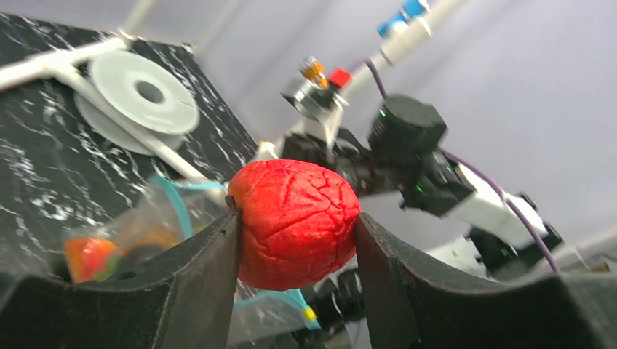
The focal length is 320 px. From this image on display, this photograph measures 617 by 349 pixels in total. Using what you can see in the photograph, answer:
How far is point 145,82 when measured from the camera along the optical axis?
1.944 feet

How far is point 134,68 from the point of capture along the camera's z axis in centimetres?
58.8

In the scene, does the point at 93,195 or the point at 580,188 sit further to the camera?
the point at 580,188

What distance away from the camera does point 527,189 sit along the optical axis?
681 mm

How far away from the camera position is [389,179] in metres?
0.357

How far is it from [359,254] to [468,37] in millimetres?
709

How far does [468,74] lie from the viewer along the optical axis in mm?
679

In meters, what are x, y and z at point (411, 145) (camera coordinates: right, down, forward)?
(0.112, -0.033, 0.323)

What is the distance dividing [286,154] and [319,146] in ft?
0.128

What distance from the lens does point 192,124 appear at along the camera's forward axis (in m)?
0.615

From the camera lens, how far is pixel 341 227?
0.131m

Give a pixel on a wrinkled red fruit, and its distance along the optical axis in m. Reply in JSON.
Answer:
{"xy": [295, 222], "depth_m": 0.127}

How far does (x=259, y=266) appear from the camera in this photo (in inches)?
5.16

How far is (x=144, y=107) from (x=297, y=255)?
1.725 ft

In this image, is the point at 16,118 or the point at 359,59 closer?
the point at 16,118

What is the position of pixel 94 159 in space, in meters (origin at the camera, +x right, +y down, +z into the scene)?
(-0.331, -0.029, 0.496)

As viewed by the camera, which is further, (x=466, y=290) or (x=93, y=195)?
(x=93, y=195)

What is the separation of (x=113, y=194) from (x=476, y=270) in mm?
594
